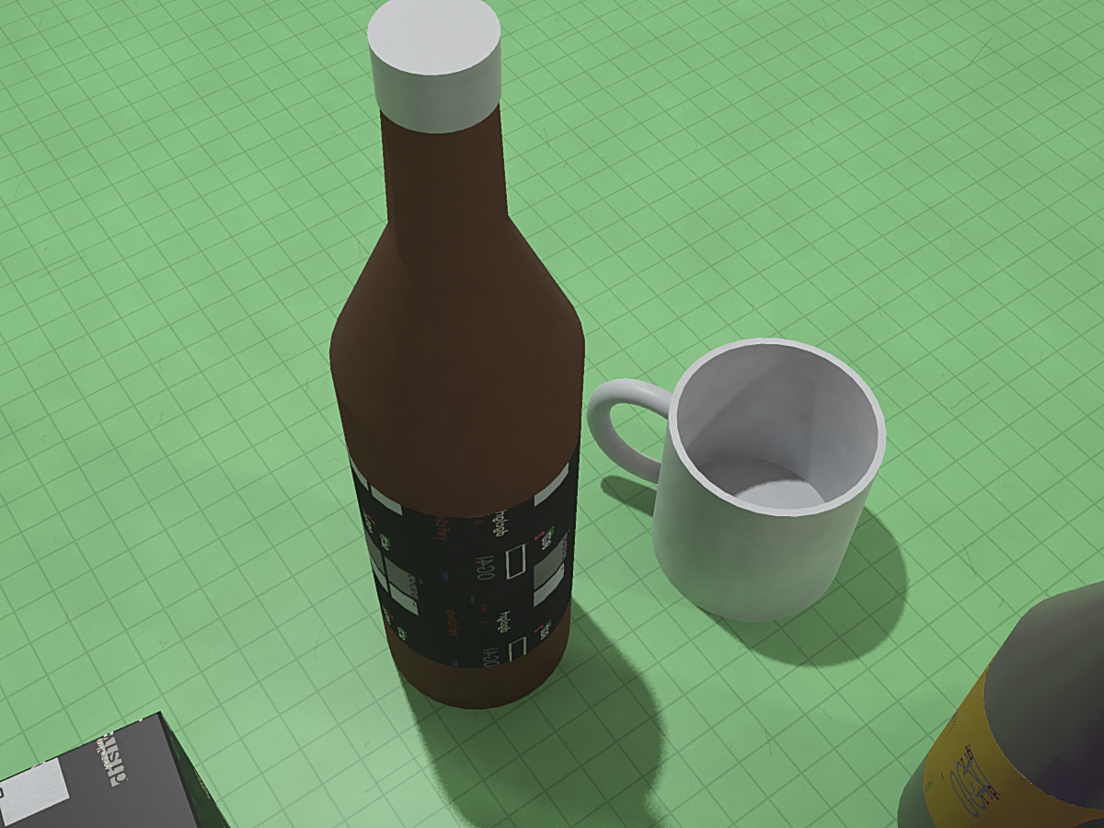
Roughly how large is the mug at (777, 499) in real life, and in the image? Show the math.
True size ≈ 11.2 cm
Opposite edges: (702, 356), (825, 591)
Size in the image = √((825 − 702)² + (591 − 356)²) = 265 px
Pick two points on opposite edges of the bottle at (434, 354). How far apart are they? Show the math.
True size ≈ 7.4 cm
Opposite edges: (329, 354), (584, 354)
Size in the image = 584 − 329 = 255 px
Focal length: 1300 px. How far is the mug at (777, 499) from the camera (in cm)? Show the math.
Distance = focal length × true size / size in the image = 1300 × 11.2 / 265 = 54.9 cm
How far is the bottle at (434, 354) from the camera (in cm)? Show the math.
Distance = focal length × true size / size in the image = 1300 × 7.4 / 255 = 37.7 cm
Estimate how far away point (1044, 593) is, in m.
0.551
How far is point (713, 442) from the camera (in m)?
0.569
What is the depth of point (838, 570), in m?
0.556
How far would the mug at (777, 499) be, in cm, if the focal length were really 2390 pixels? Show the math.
Distance = focal length × true size / size in the image = 2390 × 11.2 / 265 = 101.0 cm
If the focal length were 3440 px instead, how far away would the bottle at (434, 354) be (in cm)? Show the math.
Distance = focal length × true size / size in the image = 3440 × 7.4 / 255 = 99.8 cm
